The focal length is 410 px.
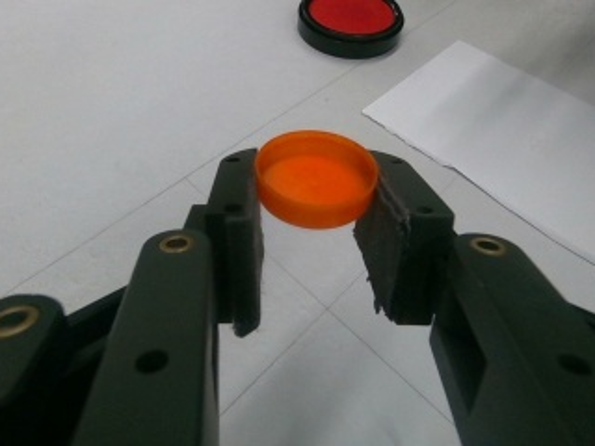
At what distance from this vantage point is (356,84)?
0.242 meters

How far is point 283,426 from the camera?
0.448 feet

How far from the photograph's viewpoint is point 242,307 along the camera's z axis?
0.083 metres

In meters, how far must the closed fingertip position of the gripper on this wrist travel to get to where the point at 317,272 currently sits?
0.068

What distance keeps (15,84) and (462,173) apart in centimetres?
24.8

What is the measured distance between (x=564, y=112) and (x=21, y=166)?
0.297m

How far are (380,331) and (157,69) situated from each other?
0.635ft

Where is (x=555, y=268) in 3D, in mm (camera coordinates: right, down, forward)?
(113, 20, 180)

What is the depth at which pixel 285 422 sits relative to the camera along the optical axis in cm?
13.7

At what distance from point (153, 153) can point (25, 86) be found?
0.305 ft

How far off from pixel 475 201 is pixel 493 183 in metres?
0.017

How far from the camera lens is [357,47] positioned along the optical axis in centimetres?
24.9

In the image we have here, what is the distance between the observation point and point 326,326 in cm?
15.8

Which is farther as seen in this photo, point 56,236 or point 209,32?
point 209,32

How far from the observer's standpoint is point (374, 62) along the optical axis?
25.6cm

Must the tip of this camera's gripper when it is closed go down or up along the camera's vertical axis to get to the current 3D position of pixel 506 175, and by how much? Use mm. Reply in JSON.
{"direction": "up", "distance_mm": 20}

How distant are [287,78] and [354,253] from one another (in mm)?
122

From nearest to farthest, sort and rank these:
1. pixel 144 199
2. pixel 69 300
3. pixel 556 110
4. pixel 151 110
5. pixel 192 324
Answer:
pixel 192 324 < pixel 69 300 < pixel 144 199 < pixel 151 110 < pixel 556 110

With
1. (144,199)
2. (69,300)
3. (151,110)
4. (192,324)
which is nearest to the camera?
(192,324)

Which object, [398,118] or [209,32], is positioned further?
[209,32]

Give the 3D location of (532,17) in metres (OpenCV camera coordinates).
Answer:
(0.171, -0.150, 0.299)

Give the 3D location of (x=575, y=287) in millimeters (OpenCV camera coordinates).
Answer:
(119, 28, 176)

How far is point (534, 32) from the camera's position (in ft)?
0.946

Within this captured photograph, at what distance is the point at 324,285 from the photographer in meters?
0.168

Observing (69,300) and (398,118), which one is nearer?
(69,300)

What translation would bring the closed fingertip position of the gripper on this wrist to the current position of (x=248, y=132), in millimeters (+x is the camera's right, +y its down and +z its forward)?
(-27, -43, 105)

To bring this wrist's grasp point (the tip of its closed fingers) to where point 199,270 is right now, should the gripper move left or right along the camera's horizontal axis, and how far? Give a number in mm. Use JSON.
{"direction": "left", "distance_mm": 17}
